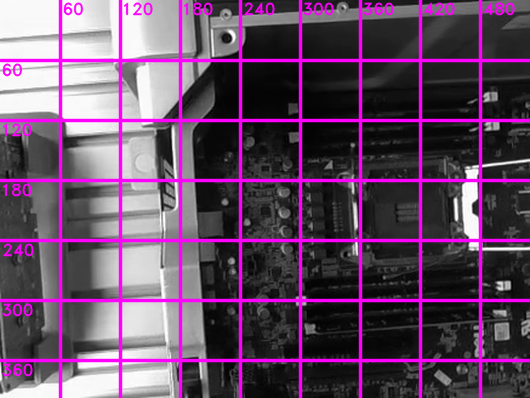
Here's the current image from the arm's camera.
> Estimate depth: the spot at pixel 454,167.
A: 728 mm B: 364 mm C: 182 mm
B
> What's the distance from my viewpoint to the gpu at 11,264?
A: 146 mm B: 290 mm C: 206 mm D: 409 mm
B
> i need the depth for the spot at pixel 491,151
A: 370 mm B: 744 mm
A
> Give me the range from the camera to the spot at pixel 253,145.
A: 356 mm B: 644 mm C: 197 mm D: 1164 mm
A
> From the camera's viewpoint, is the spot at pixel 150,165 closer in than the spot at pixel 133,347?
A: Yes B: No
A
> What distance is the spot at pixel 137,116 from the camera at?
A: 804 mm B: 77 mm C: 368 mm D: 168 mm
C
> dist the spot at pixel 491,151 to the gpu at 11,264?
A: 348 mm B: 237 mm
A
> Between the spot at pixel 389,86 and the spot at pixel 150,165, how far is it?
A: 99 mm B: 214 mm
B
